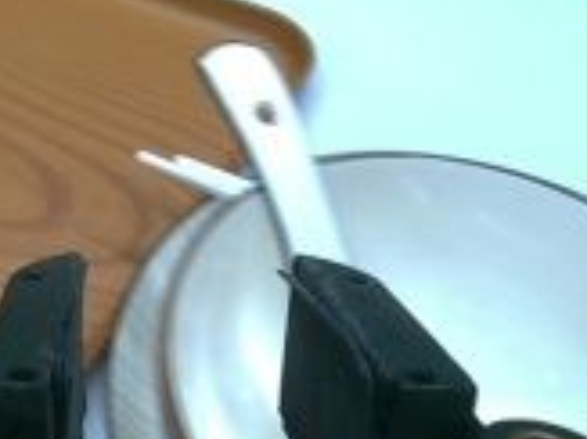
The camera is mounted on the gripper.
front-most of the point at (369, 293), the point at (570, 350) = point at (369, 293)
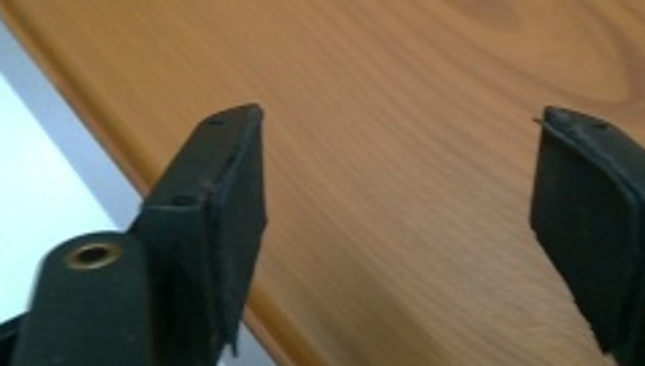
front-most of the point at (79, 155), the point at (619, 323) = point at (619, 323)
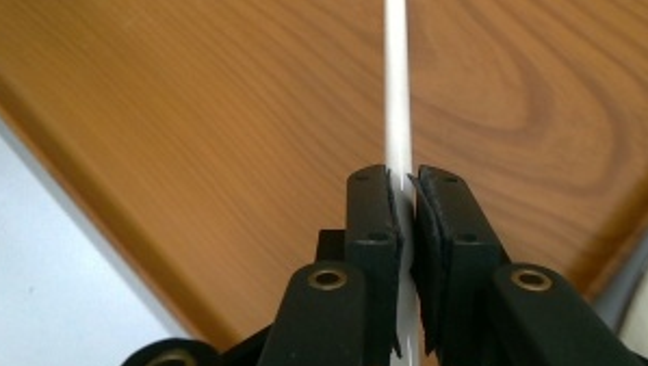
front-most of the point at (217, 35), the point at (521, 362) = point at (521, 362)
